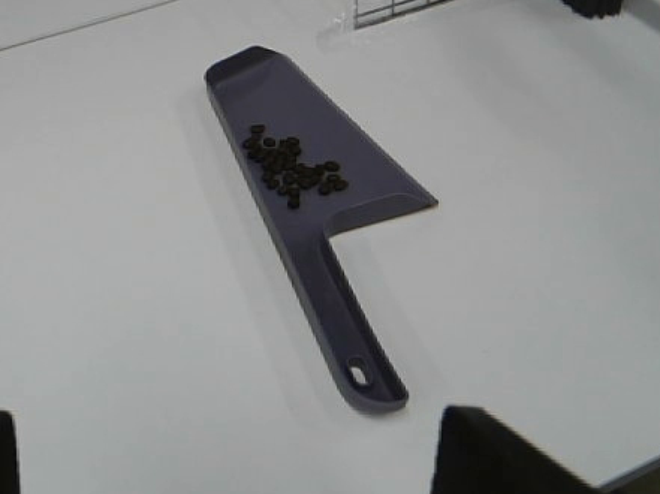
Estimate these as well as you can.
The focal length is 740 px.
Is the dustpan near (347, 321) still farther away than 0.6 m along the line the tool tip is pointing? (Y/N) N.
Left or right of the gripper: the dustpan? Right.
